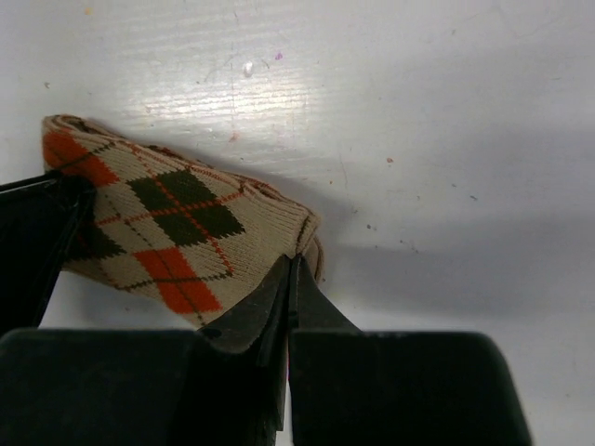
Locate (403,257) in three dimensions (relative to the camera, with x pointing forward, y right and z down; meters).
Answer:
(0.171, 0.046, 0.017)

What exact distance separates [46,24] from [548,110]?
0.771ft

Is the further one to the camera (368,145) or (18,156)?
(18,156)

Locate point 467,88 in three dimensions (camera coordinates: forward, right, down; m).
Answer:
(0.150, 0.067, -0.055)

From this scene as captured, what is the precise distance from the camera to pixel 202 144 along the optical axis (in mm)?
177

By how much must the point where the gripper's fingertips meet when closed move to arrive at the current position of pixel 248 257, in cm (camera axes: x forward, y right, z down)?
(1.7, -2.0, -0.2)

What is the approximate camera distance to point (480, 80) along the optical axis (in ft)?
0.487

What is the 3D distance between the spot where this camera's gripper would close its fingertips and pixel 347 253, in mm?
37

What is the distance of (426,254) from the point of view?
168 millimetres

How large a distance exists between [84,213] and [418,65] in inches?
6.49

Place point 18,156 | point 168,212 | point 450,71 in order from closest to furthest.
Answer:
point 450,71
point 168,212
point 18,156

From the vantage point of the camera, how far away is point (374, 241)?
0.172 metres

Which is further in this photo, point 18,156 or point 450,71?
point 18,156

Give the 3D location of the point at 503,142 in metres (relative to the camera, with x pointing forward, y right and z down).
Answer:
(0.152, 0.083, -0.033)

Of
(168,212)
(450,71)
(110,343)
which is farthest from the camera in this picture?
(168,212)

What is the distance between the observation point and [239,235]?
0.164m

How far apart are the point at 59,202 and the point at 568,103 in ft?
0.719

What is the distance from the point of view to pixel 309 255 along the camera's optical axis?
6.60 inches

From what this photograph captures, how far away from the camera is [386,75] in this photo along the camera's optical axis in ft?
0.508

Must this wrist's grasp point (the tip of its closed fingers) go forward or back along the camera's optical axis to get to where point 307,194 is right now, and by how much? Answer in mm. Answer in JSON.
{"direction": "forward", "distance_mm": 24}

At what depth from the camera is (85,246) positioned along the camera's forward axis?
0.623 ft

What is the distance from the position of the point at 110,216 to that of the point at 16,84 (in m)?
0.089

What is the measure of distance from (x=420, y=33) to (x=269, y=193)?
91 mm

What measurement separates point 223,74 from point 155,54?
1.39 inches

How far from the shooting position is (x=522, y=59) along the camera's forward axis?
0.473 ft

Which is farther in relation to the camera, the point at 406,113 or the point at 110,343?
the point at 406,113

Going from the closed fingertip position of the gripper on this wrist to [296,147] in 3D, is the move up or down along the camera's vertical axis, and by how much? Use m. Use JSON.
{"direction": "up", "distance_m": 0.053}
